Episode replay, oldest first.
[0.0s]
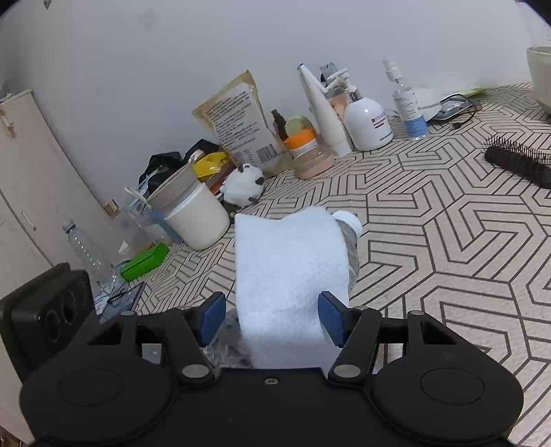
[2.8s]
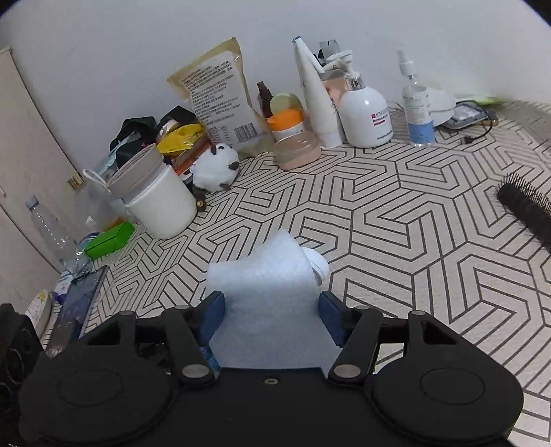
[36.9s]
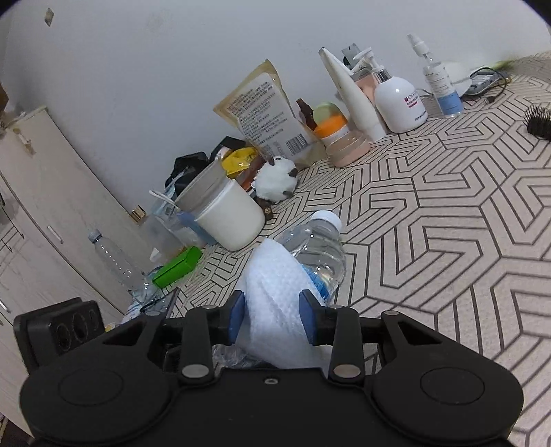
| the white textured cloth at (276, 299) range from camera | 0.13 m |
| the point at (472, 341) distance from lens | 0.10 m |
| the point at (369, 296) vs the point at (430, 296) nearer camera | the point at (430, 296) |
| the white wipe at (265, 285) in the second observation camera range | 0.13 m |
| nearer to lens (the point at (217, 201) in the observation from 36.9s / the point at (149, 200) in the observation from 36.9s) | the point at (217, 201) in the observation from 36.9s |
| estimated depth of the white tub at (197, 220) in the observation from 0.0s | 0.41 m |
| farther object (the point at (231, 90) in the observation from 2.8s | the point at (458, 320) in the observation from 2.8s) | the point at (231, 90) in the observation from 2.8s |
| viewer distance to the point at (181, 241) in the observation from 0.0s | 0.55 m |
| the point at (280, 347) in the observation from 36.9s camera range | 0.12 m |
